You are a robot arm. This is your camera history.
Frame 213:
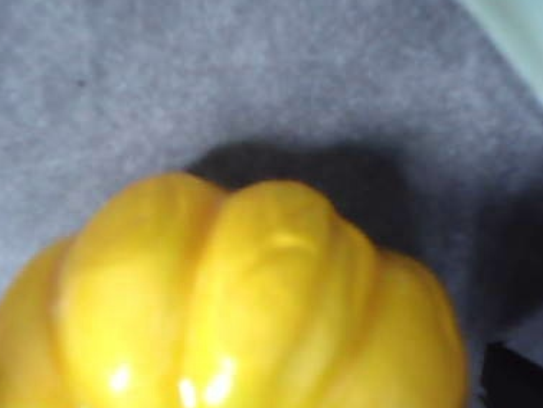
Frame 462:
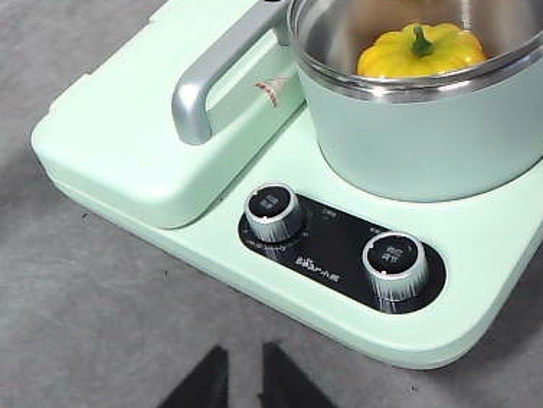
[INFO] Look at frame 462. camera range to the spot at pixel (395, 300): 0.350 m
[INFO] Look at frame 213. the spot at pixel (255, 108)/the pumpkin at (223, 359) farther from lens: the spot at pixel (255, 108)
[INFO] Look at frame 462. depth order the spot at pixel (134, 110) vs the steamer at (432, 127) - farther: the spot at pixel (134, 110)
